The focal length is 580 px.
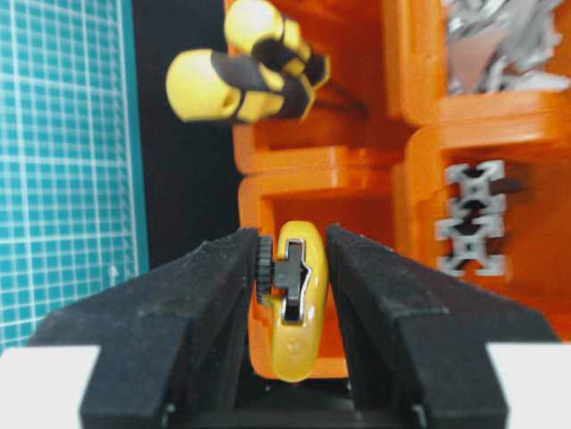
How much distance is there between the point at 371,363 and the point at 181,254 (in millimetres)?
336

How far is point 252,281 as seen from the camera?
13.2 cm

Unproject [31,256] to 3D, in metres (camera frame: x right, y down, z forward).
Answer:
(-0.152, 0.021, 0.352)

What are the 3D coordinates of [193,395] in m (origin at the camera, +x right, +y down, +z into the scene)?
(-0.012, 0.024, 0.080)

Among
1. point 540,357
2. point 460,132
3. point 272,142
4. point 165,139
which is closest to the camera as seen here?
point 540,357

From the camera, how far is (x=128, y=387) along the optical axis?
0.220ft

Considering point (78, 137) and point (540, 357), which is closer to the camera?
point (540, 357)

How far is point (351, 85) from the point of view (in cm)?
41.9

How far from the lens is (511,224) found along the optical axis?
1.292ft

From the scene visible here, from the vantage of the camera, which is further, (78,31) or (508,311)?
(78,31)

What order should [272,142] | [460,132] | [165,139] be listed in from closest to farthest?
[460,132] < [272,142] < [165,139]

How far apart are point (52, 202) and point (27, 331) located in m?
0.08

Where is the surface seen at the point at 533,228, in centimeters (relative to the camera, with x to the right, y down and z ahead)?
(16.5, 0.3, 38.1)

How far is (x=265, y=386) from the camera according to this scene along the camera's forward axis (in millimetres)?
511

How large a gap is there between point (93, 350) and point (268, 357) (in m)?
0.22

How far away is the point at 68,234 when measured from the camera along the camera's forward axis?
37.0 centimetres

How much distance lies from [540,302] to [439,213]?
6.97 inches

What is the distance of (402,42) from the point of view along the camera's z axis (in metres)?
0.23

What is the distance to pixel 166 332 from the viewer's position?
0.08m

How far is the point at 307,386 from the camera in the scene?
1.645ft

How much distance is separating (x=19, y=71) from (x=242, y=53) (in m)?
0.17

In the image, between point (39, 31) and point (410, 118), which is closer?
point (410, 118)

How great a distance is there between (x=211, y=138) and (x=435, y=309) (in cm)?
39.2
